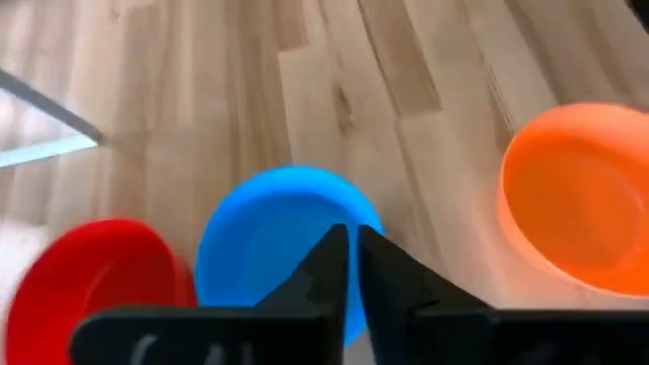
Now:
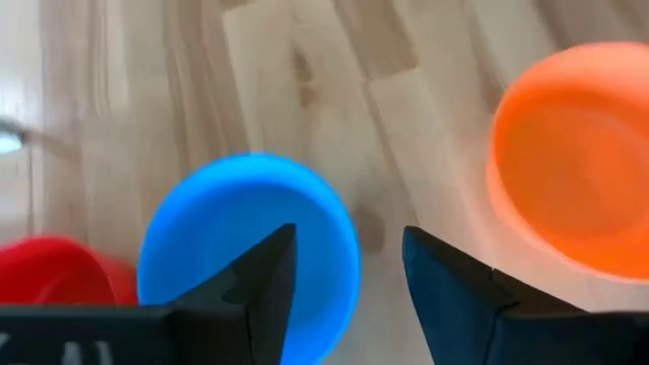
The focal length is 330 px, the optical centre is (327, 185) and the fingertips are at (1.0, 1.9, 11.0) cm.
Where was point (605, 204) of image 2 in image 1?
[600, 236]
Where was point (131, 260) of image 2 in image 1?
[182, 251]
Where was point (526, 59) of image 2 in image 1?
[534, 110]
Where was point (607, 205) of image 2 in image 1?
[602, 237]
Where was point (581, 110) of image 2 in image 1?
[580, 155]
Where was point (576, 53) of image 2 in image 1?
[577, 109]
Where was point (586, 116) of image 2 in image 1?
[585, 161]
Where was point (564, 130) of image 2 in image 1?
[565, 171]
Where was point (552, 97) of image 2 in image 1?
[555, 143]
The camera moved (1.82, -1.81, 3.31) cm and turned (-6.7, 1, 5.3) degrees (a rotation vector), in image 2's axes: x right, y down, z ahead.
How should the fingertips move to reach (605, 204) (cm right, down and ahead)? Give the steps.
In image 1: (600, 236)
Lens distortion: small
Without the rotation = (600, 236) rotated by (6.7, -1, -5.3) degrees = (590, 172)
Parallax in y = 172 − 204 = -32 px
Pixels from centre = 172 − 185 = -13 px
Depth = (focal length × move down − pixels from centre × move ahead) / parallax = (330 × (-1.81) − (-13) × 3.31) / (-32) = (-597.3 − (-43.03)) / (-32) = -554.27 / (-32) = 17.3 cm
Right of the camera ≈ 14.9 cm
Down from the camera ≈ 1.0 cm
From the fingertips = (right, down, depth) − fingertips = (14.9, 1.0, 17.3) − (1.0, 1.9, 11.0) = (13.9, -0.9, 6.3) cm
If I closed now, would that point be between the fingertips? no
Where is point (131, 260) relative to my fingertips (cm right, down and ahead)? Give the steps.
In image 1: (182, 251)
Lens distortion: small
Without the rotation = (182, 251) rotated by (6.7, -1, -5.3) degrees = (183, 225)
Parallax in x = 183 − 131 = 52 px
Pixels from centre = 183 − 327 = -144 px
Depth = (focal length × move right − pixels from centre × move ahead) / parallax = (330 × 1.82 − (-144) × 3.31) / 52 = (600.6 − (-476.64)) / 52 = 1077.24 / 52 = 20.7 cm
Right of the camera = (x − centre x) × depth / focal length = (131 − 327) × 20.7 / 330 = -12.3 cm
Down from the camera = (y − centre y) × depth / focal length = (260 − 185) × 20.7 / 330 = 4.7 cm
From the fingertips = (right, down, depth) − fingertips = (-12.3, 4.7, 20.7) − (1.0, 1.9, 11.0) = (-13.3, 2.8, 9.7) cm
If I closed now, would that point be between the fingertips? no
